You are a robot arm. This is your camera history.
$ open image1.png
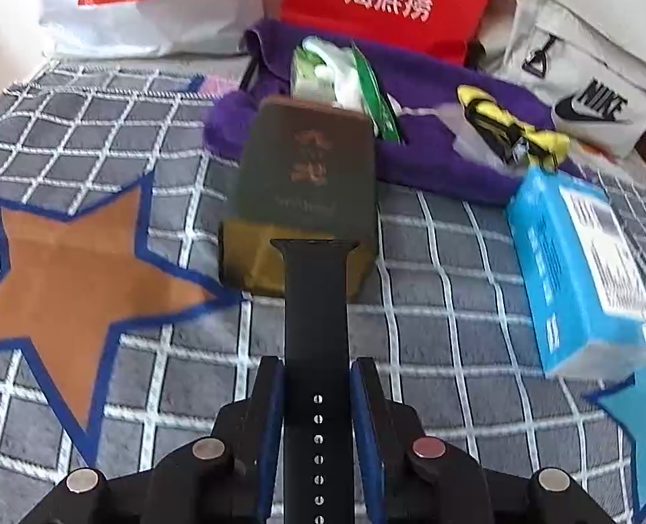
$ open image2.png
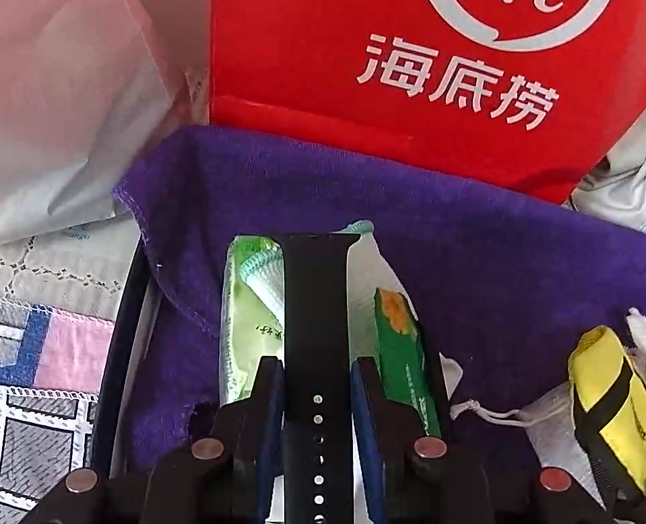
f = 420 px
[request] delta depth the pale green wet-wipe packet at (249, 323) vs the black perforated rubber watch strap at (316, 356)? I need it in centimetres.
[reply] 2.4
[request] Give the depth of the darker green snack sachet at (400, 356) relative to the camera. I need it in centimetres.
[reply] 13.1
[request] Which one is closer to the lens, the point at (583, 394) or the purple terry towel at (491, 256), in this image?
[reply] point at (583, 394)
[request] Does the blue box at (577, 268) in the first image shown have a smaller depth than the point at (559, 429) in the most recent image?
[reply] Nope
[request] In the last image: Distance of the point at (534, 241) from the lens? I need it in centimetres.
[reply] 22.9
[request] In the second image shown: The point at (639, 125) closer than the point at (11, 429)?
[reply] Nope
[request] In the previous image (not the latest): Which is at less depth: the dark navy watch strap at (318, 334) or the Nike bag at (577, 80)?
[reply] dark navy watch strap
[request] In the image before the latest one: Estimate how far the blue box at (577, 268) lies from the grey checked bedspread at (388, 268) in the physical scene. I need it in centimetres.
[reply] 12.7
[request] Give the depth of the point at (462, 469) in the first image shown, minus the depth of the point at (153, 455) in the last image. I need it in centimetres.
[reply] -6.1
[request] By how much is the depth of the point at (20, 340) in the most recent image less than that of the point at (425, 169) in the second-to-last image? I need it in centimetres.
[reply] 15.5
